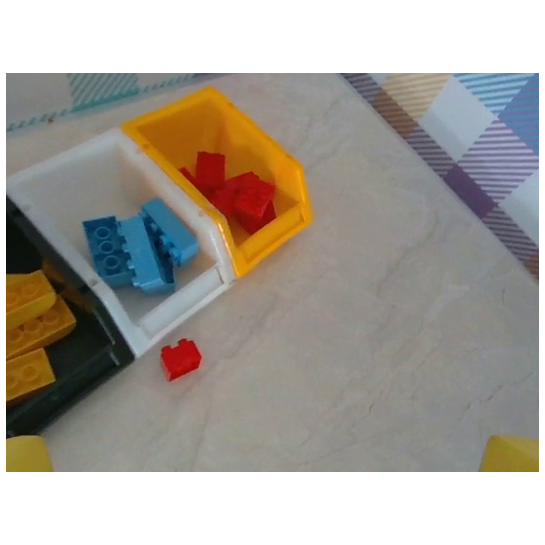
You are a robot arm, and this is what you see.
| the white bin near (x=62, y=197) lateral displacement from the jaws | 187 millimetres to the left. |
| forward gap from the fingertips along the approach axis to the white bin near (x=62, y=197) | 334 millimetres. |
